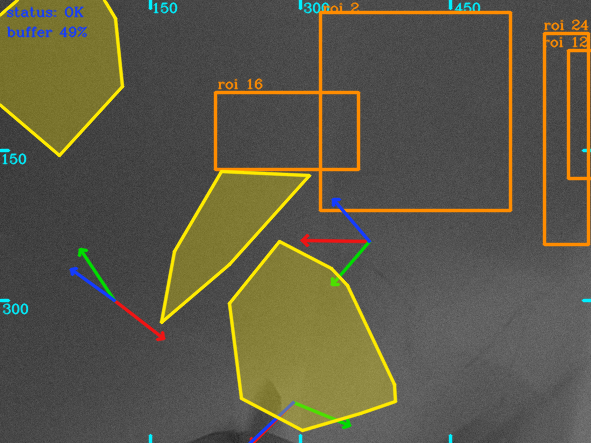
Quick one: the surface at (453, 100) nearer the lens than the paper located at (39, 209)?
no
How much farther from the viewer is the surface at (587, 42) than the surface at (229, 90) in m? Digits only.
0.079
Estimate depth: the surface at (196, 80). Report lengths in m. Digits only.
0.065
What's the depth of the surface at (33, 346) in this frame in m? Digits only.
0.060
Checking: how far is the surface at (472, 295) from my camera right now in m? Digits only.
0.147
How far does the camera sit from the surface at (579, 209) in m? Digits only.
0.188
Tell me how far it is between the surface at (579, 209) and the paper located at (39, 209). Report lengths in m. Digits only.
0.170
